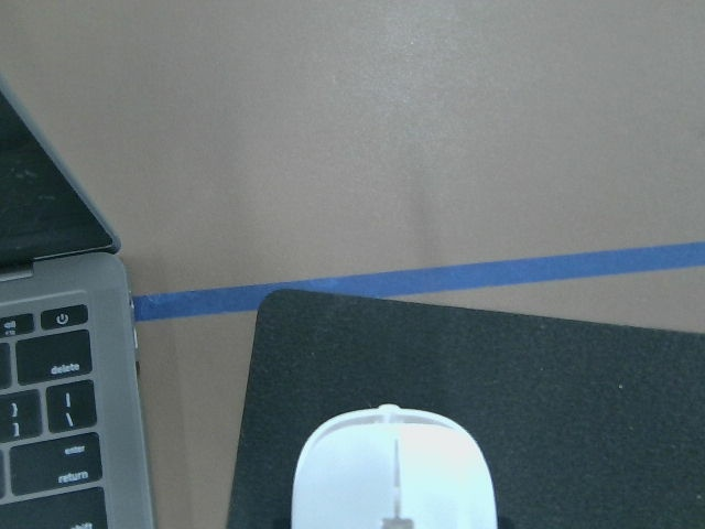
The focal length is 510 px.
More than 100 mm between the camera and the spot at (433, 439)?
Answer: Yes
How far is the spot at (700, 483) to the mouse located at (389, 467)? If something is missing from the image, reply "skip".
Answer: 141 mm
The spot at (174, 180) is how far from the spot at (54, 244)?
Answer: 51 mm
